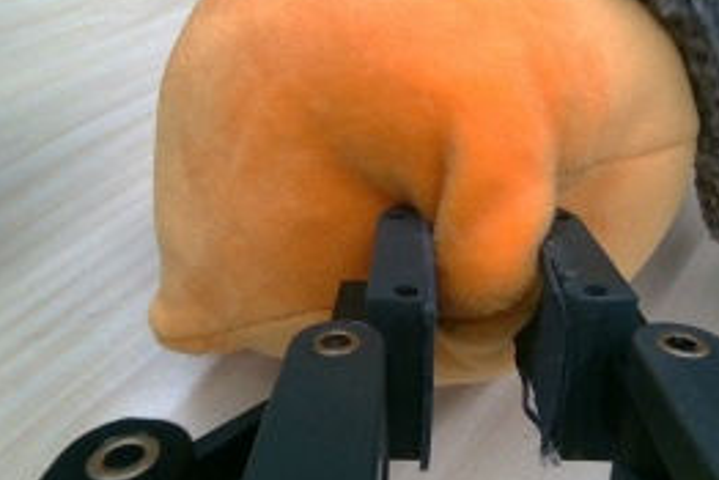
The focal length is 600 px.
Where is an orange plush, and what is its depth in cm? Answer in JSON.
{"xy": [423, 67], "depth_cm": 8.4}
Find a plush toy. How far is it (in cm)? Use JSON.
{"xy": [473, 64], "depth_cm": 8.4}
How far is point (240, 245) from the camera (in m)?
0.104
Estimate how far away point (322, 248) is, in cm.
10.1
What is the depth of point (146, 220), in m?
0.196
